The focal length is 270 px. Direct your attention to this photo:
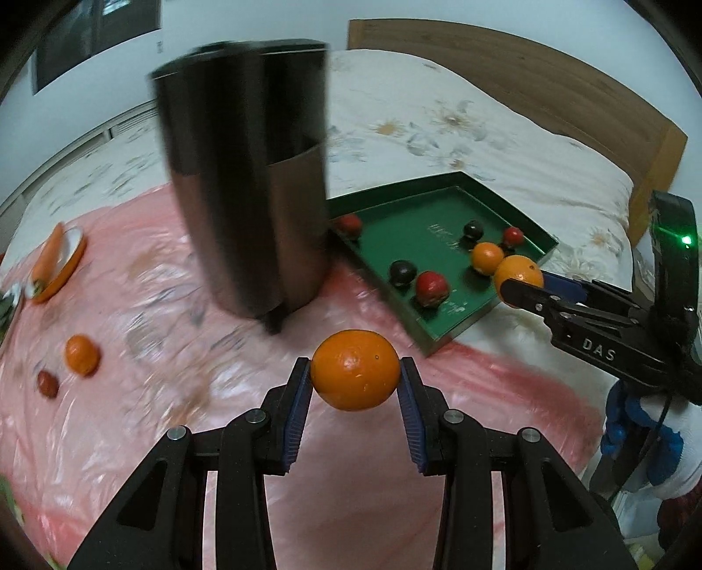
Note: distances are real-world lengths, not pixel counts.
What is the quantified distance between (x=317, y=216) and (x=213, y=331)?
0.147 meters

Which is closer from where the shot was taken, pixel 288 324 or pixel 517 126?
pixel 288 324

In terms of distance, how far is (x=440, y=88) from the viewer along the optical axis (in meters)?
0.608

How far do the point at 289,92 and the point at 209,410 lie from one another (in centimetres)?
22.8

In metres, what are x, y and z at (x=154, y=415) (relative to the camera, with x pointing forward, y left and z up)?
(0.164, 0.166, -0.101)

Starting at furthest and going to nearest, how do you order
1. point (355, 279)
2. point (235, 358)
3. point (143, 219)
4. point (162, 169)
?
point (162, 169) > point (143, 219) > point (355, 279) > point (235, 358)

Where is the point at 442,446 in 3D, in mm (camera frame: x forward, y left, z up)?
(67, -27, -44)

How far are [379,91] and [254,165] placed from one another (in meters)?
0.721

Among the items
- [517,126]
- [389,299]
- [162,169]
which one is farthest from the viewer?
[517,126]

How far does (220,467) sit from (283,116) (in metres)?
0.165

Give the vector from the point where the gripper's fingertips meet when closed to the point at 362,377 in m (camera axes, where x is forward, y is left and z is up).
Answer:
(-0.030, -0.004, 0.003)

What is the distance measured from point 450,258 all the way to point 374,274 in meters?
0.124

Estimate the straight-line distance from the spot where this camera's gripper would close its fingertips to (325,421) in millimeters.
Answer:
76

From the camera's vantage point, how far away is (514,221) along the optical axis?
0.379 m

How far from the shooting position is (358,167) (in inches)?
17.55

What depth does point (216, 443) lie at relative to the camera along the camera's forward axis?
0.066 meters

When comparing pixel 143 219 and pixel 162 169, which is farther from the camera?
pixel 162 169

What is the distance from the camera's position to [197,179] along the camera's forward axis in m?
0.138

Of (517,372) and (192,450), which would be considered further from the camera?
(517,372)

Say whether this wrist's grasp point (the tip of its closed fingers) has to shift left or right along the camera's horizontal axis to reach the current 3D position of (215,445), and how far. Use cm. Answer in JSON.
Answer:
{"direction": "left", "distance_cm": 4.1}

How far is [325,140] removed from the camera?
0.178 meters

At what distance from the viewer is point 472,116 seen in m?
0.574

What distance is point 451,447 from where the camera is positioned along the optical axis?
2.62 inches

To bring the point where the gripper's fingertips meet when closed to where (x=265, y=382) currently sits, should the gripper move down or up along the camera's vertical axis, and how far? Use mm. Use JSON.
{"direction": "down", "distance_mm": 35}

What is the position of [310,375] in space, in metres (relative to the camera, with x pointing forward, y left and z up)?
(0.110, 0.018, -0.034)

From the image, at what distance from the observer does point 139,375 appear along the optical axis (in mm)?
184

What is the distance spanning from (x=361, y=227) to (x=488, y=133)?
55.3 cm
